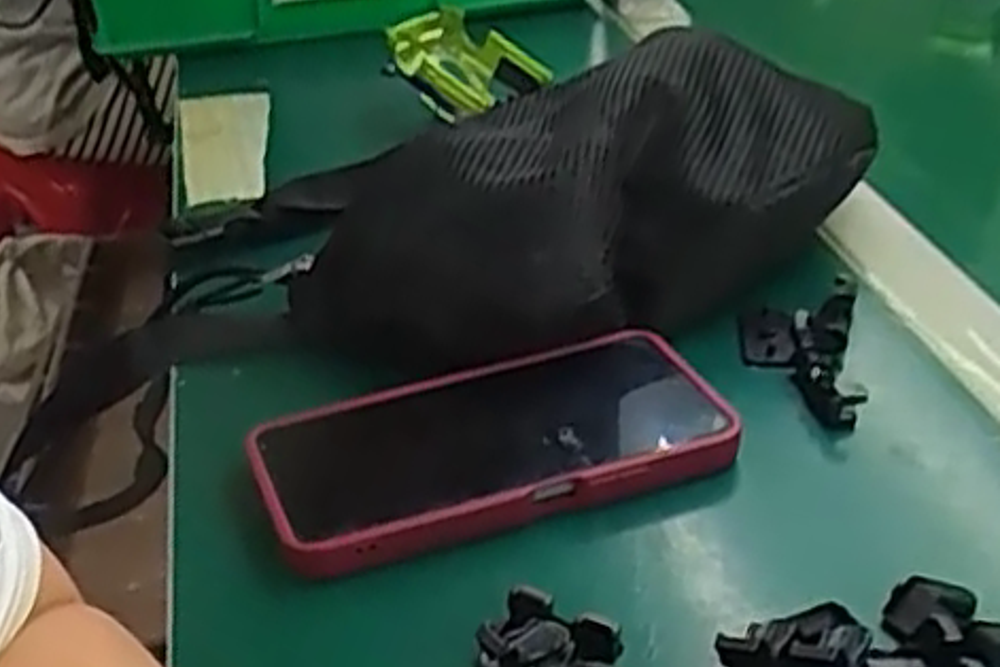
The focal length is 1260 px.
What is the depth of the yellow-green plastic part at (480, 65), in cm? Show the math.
Opposite edges: (385, 32), (553, 77)
True span parallel to the image plane ≈ 9.9 cm
Span in pixels = √((553 − 385)² + (77 − 32)²) = 174 px
Depth = focal length × true span / span in pixels = 1260 × 9.9 / 174 = 71.7 cm
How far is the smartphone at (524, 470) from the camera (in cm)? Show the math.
Opposite edges: (267, 520), (724, 398)
True span parallel to the image plane ≈ 17.1 cm
Span in pixels = √((724 − 267)² + (520 − 398)²) = 473 px
Depth = focal length × true span / span in pixels = 1260 × 17.1 / 473 = 45.6 cm
